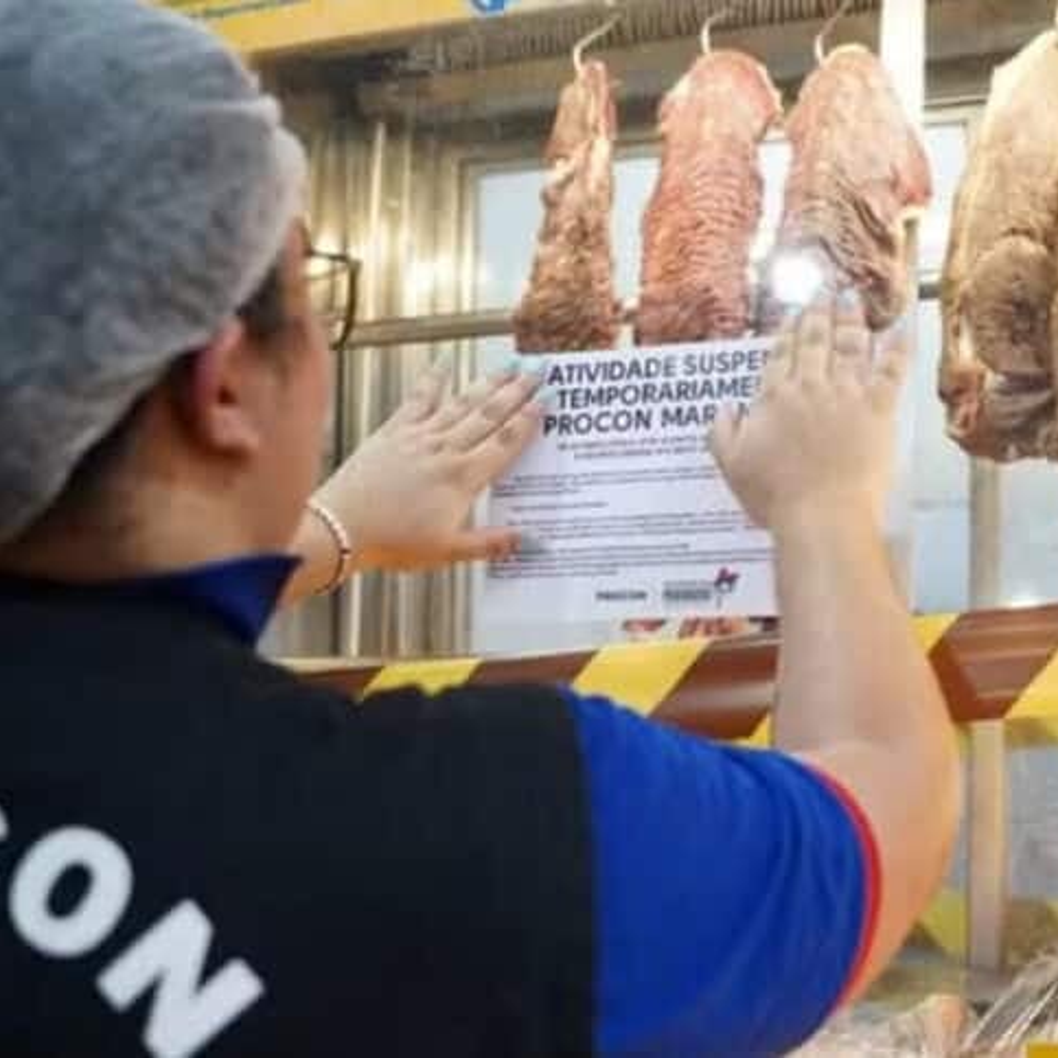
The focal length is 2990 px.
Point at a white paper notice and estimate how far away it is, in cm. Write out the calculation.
Location: (631, 493)
Endpoints: (570, 621), (702, 345)
Span in the image = √((702 − 570)² + (621 − 345)²) = 306 px
Physical span ≈ 23.3 cm
Depth = focal length × physical span / span in the image = 2990 × 23.3 / 306 = 227.7 cm
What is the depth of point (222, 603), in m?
1.592
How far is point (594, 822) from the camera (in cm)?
154.9
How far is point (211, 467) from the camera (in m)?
1.596
